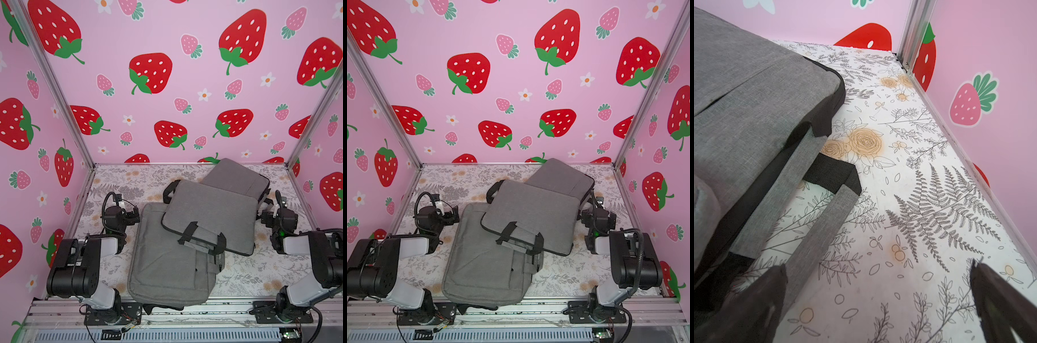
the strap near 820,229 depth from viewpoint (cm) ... 15.2
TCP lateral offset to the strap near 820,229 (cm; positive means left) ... 4.6
